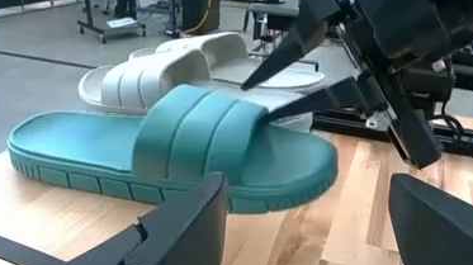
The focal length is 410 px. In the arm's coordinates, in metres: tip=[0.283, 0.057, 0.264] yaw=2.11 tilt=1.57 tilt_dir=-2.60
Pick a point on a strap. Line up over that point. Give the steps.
Strap: pixel (197, 131)
Going straight down, the gripper lands: below the image
Offset right in the image ≈ -0.060 m
Offset up in the image ≈ 0.165 m
Image right, in the arm's axes = (cos(yaw), sin(yaw)) = (cos(2.11), sin(2.11)) = (-0.513, 0.858)
Image up, in the arm's axes = (-sin(yaw), cos(yaw)) = (-0.858, -0.513)
Move = offset right × image right + offset up × image up = -0.060 × (-0.513, 0.858) + 0.165 × (-0.858, -0.513) = (-0.111, -0.136) m
New position = tip + move = (0.283, 0.057) + (-0.111, -0.136) = (0.172, -0.079) m
Length of the move = √((-0.111)² + (-0.136)²) = 0.176 m
Lined up before moving (within 0.02 m)? 0.176 ≥ 0.02, so no
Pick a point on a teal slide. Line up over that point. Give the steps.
Teal slide: pixel (132, 157)
Going straight down, the gripper lands: below the image
Offset right in the image ≈ -0.105 m
Offset up in the image ≈ 0.164 m
Image right, in the arm's axes = (cos(yaw), sin(yaw)) = (cos(2.11), sin(2.11)) = (-0.513, 0.858)
Image up, in the arm's axes = (-sin(yaw), cos(yaw)) = (-0.858, -0.513)
Move = offset right × image right + offset up × image up = -0.105 × (-0.513, 0.858) + 0.164 × (-0.858, -0.513) = (-0.087, -0.174) m
New position = tip + move = (0.283, 0.057) + (-0.087, -0.174) = (0.196, -0.117) m
Length of the move = √((-0.087)² + (-0.174)²) = 0.195 m
Lined up before moving (within 0.02 m)? 0.195 ≥ 0.02, so no
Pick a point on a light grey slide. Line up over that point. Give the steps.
Light grey slide: pixel (121, 89)
Going straight down, the gripper lands: below the image
Offset right in the image ≈ -0.152 m
Offset up in the image ≈ 0.276 m
Image right, in the arm's axes = (cos(yaw), sin(yaw)) = (cos(2.11), sin(2.11)) = (-0.513, 0.858)
Image up, in the arm's axes = (-sin(yaw), cos(yaw)) = (-0.858, -0.513)
Move = offset right × image right + offset up × image up = -0.152 × (-0.513, 0.858) + 0.276 × (-0.858, -0.513) = (-0.159, -0.272) m
New position = tip + move = (0.283, 0.057) + (-0.159, -0.272) = (0.124, -0.215) m
Length of the move = √((-0.159)² + (-0.272)²) = 0.315 m
Lined up before moving (within 0.02 m)? 0.315 ≥ 0.02, so no
